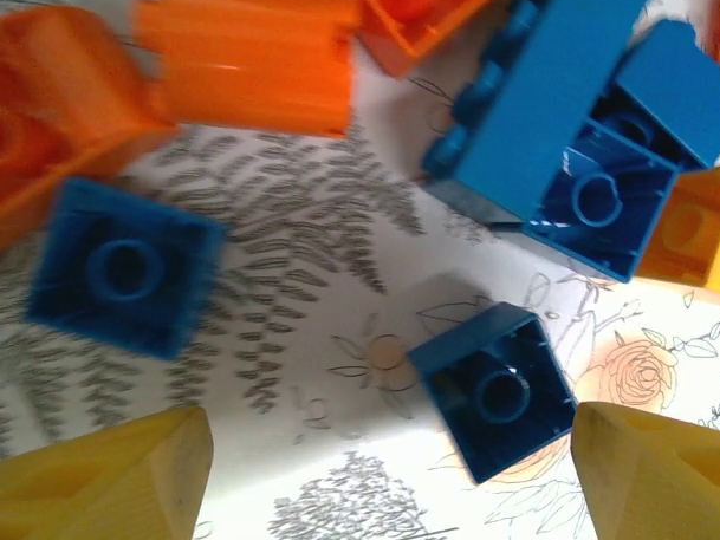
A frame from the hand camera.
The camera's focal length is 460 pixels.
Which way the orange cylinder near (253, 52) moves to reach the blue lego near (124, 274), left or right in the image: left.
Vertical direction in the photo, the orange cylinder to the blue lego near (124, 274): down.
